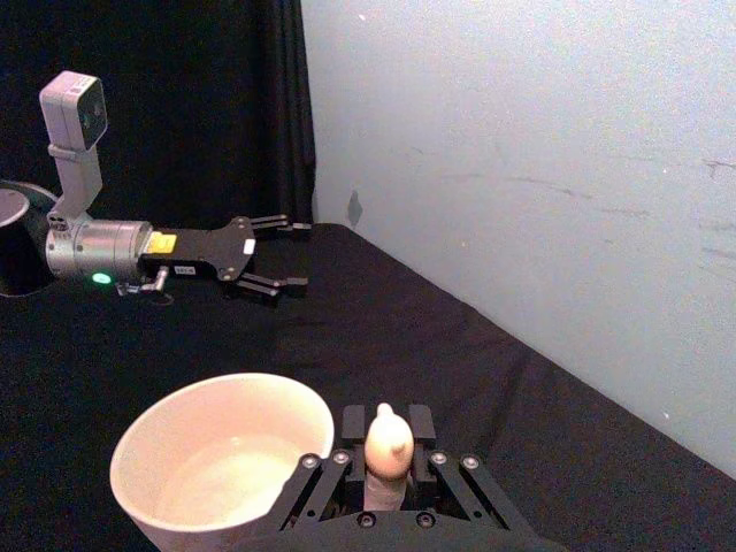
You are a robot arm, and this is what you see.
the spot at [619, 404] distance from lens	41.8cm
the cream handle at [389, 446] observed depth	14.0cm
the spot at [308, 31] or the spot at [175, 483] farther away	the spot at [308, 31]
deeper object, the spot at [307, 109] vs the spot at [692, 431]	the spot at [307, 109]
estimated depth of the spot at [373, 275]	69.0cm
